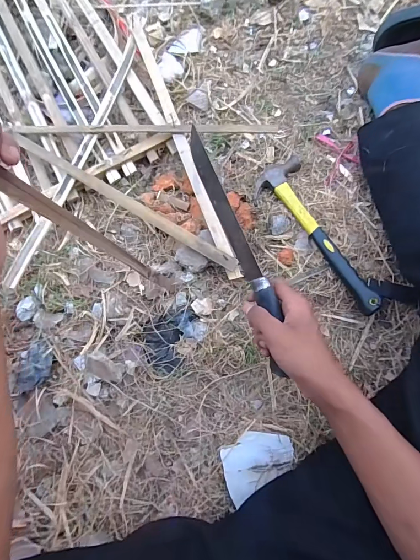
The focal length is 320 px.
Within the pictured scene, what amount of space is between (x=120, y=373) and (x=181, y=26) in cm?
65.1

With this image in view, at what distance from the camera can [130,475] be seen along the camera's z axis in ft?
1.51

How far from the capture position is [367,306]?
42.7 centimetres

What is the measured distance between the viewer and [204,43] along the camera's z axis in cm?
60.3

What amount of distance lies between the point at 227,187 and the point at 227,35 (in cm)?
31.9

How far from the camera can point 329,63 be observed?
0.57 m

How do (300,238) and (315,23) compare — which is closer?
(300,238)

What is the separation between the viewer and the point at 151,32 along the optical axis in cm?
60.5

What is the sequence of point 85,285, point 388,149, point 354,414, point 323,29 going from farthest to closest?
point 323,29, point 85,285, point 388,149, point 354,414

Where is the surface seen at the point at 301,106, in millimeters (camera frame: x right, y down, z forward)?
(161, -305, 554)

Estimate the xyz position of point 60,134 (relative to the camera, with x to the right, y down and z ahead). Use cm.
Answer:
(-26.2, -25.6, 55.5)

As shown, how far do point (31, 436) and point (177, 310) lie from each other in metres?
0.30

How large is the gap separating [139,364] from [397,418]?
13.25 inches

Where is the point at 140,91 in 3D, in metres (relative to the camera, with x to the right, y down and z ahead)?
(-0.122, -0.332, 0.556)

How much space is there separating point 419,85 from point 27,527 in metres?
0.86

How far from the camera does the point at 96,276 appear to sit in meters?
0.51

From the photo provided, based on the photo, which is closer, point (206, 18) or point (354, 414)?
point (354, 414)

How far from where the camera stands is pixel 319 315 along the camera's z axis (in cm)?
46.5

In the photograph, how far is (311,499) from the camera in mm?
353

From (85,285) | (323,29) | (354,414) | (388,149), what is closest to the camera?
(354,414)

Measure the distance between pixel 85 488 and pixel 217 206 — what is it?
0.44 m

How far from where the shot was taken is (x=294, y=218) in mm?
493
